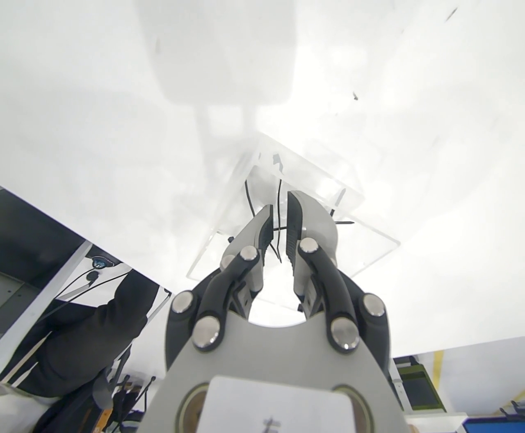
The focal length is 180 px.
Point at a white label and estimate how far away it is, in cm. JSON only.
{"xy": [236, 405], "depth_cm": 4.3}
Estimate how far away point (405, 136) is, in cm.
11.1
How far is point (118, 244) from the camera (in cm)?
16.0
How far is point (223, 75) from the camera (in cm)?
9.4
